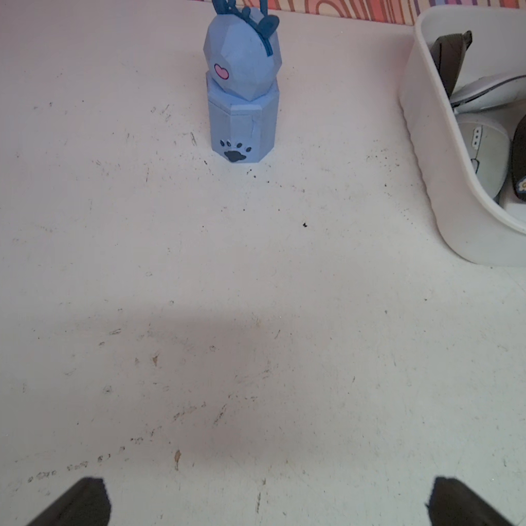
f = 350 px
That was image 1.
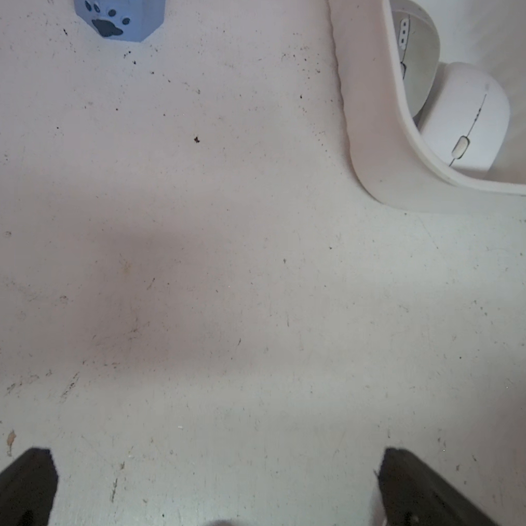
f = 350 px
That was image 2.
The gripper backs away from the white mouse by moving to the left.
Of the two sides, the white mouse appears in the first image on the right.
